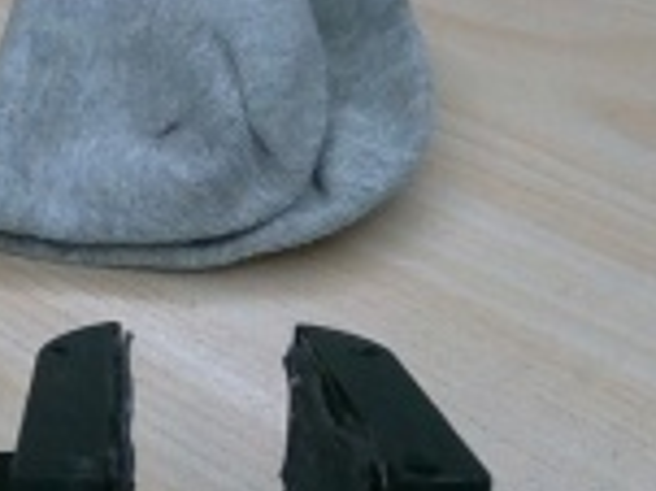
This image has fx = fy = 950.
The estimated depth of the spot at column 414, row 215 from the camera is 181 millimetres.
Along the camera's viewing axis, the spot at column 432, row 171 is 188 millimetres out.
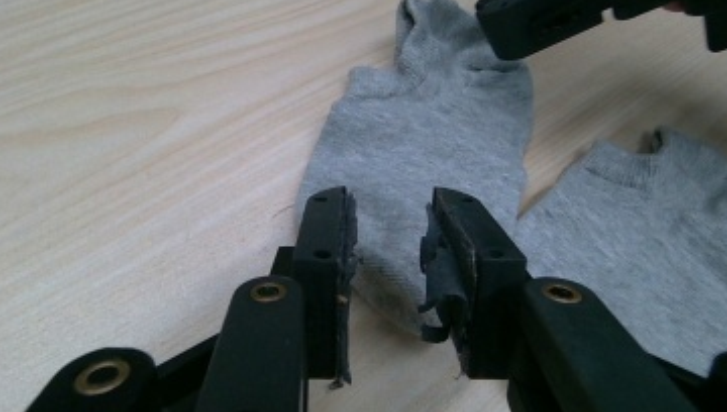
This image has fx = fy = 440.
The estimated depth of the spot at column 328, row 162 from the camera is 164 millimetres.
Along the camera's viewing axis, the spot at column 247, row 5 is 209 millimetres out.
